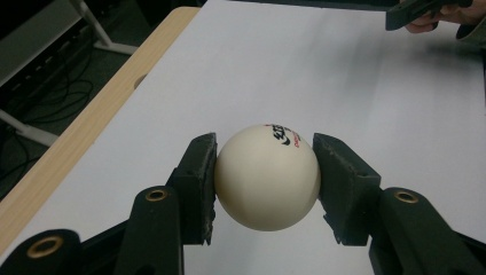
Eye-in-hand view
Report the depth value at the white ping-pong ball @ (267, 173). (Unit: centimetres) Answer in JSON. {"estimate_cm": 6.9}
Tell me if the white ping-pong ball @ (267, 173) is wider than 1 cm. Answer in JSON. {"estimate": true}
